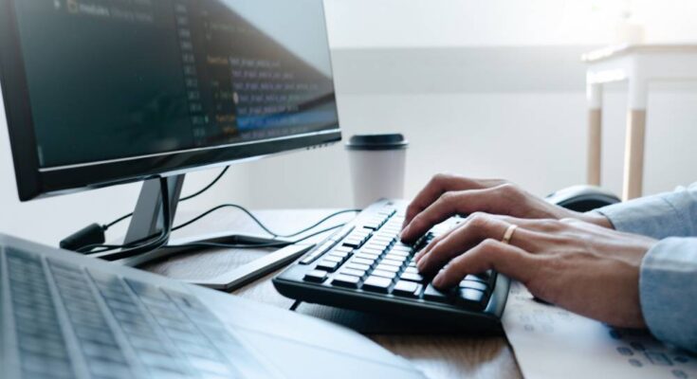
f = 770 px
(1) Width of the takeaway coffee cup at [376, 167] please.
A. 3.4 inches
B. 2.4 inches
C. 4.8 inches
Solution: A
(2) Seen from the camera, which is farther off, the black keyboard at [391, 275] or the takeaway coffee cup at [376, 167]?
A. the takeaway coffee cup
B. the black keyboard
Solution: A
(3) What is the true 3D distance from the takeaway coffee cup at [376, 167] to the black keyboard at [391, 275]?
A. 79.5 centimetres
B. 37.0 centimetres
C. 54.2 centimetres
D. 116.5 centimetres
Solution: C
